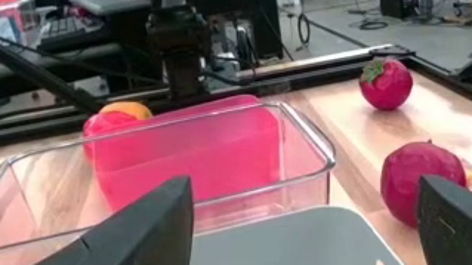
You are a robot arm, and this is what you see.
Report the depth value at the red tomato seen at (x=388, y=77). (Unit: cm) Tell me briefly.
I'd estimate 61.0 cm.
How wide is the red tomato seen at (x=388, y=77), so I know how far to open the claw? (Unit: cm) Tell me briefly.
I'd put it at 6.5 cm.
